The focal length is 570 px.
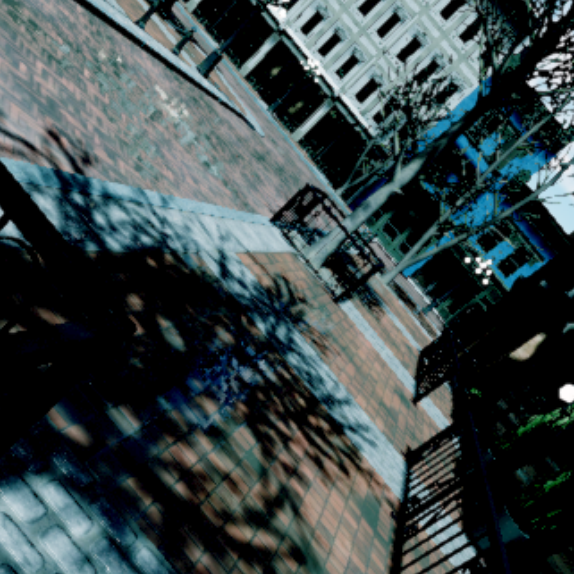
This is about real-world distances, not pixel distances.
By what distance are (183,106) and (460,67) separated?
24.9 metres

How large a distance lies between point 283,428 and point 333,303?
241 inches

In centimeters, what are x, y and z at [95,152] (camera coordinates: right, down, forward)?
(-212, -143, 666)

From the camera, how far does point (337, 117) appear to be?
35656mm

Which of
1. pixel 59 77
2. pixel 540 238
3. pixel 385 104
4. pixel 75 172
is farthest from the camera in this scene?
pixel 385 104

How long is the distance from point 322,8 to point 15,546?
122ft

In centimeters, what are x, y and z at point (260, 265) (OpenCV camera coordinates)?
(-39, -25, 852)

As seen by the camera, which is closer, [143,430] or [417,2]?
[143,430]

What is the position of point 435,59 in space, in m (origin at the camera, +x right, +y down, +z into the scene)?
(8.25, -12.24, 34.22)

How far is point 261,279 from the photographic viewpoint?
26.4 ft

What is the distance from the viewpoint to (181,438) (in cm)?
367

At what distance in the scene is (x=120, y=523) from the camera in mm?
2670

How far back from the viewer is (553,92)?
1047 centimetres

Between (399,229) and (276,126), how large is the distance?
9147 millimetres

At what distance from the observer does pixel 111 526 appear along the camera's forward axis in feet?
8.56

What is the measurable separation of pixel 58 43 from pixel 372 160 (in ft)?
82.1

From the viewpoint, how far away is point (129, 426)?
333cm

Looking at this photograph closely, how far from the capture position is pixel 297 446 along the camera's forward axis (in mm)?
5034

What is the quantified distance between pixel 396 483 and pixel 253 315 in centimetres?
258

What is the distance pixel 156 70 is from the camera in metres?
13.7

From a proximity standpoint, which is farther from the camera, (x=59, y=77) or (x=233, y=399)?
(x=59, y=77)

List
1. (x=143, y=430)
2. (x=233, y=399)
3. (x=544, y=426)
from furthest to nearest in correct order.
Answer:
(x=544, y=426) → (x=233, y=399) → (x=143, y=430)

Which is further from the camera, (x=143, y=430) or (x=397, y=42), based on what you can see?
(x=397, y=42)
